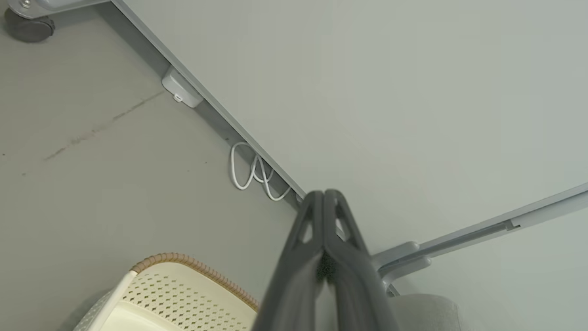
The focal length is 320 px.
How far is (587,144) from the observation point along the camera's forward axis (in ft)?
2.035

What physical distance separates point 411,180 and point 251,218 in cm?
40.4

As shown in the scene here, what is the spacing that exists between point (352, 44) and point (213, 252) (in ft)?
1.633

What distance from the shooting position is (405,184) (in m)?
0.781

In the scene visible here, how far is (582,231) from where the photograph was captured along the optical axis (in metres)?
0.732

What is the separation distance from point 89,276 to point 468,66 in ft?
2.412

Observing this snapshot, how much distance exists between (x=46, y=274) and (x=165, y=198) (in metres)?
0.225

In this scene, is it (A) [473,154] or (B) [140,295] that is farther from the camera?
(A) [473,154]

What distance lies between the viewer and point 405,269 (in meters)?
0.956

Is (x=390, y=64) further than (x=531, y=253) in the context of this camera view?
No

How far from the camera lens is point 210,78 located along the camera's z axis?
0.738m

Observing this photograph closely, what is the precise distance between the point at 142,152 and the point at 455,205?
28.73 inches

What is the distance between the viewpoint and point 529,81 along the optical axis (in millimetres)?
583

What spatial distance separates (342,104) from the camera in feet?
2.302

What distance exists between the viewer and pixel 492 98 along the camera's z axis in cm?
61.8

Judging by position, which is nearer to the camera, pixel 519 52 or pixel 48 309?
pixel 48 309

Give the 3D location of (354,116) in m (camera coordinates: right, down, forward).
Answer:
(0.138, -0.109, 0.711)

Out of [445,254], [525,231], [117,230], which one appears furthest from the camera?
[445,254]

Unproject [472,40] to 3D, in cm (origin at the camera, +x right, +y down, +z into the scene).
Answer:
(33.4, -23.6, 57.0)

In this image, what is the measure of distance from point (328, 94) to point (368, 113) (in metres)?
0.097

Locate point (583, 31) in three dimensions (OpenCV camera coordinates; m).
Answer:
(0.520, -0.245, 0.514)

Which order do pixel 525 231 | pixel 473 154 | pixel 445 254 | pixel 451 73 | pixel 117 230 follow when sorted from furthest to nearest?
pixel 445 254
pixel 525 231
pixel 473 154
pixel 451 73
pixel 117 230

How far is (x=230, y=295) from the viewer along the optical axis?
1.531 feet
